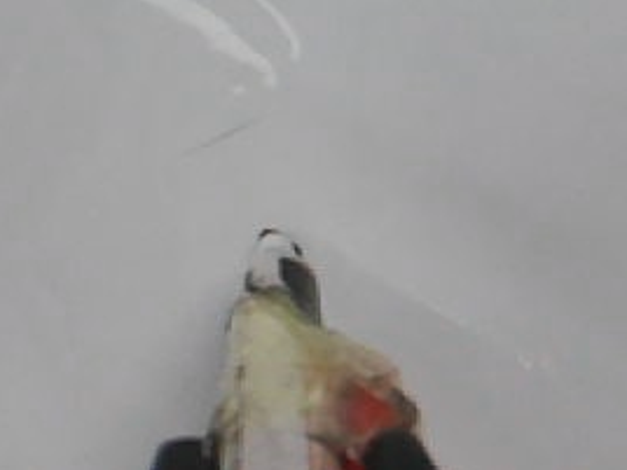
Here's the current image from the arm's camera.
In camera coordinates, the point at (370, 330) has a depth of 0.222 metres.
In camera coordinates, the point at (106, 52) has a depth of 0.250 metres.
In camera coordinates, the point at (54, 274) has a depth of 0.245 metres.
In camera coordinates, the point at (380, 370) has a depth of 0.214 metres.
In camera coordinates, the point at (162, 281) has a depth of 0.239 metres.
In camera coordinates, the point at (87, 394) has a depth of 0.236 metres.
